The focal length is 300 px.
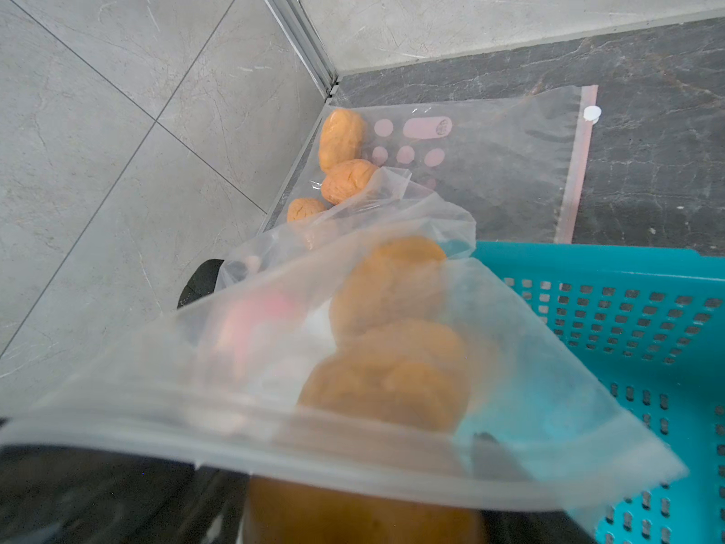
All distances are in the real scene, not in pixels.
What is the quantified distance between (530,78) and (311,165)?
31.6cm

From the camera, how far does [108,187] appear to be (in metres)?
0.40

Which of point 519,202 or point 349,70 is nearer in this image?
point 519,202

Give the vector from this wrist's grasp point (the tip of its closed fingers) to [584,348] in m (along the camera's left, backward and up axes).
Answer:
(-0.163, -0.128, -0.002)

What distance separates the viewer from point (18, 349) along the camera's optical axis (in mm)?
368

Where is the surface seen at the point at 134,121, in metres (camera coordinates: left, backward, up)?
(0.299, -0.403, 0.185)

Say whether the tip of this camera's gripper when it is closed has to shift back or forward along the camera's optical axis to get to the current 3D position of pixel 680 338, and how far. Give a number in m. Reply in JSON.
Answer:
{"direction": "forward", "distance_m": 0.081}

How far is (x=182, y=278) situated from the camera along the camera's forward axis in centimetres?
49.5

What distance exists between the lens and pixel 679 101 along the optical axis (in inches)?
10.91

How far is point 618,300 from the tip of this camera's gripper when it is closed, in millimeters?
171

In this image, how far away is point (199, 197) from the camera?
0.49 m

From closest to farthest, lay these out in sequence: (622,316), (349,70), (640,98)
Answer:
(622,316), (640,98), (349,70)

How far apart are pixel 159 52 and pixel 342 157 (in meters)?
0.27

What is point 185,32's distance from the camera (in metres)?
0.42

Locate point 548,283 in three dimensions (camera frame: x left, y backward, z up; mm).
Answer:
(-118, -191, -7)

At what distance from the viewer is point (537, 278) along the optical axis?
0.614ft

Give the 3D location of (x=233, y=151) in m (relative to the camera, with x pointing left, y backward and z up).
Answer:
(0.216, -0.511, 0.187)

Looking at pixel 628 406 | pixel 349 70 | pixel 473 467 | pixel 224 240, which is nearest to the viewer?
pixel 473 467

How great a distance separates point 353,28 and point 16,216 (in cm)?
51.8

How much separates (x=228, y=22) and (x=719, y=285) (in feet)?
1.99

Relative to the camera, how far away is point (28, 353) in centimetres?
37.6

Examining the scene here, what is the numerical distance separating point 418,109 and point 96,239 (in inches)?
18.14

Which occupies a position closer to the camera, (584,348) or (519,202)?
(584,348)

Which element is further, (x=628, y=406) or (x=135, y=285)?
(x=135, y=285)

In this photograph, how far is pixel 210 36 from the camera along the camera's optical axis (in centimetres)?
44.9

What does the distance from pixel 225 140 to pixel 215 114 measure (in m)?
0.04

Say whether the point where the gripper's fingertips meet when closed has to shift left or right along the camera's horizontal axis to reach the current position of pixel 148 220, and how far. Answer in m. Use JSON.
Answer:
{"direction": "left", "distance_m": 0.308}
